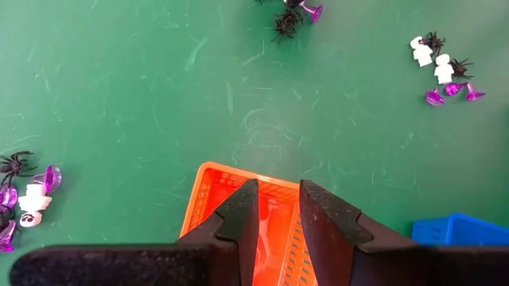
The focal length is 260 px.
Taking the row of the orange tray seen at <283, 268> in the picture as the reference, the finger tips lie above it.
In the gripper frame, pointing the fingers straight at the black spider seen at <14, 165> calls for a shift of 22.2 centimetres to the left and 3.7 centimetres down.
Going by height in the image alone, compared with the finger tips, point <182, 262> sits lower.
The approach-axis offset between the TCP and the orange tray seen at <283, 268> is 9.7 centimetres.
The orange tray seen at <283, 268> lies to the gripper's right.
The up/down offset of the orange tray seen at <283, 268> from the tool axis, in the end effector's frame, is 14.2 centimetres down.
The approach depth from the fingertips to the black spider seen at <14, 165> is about 10.6 centimetres.
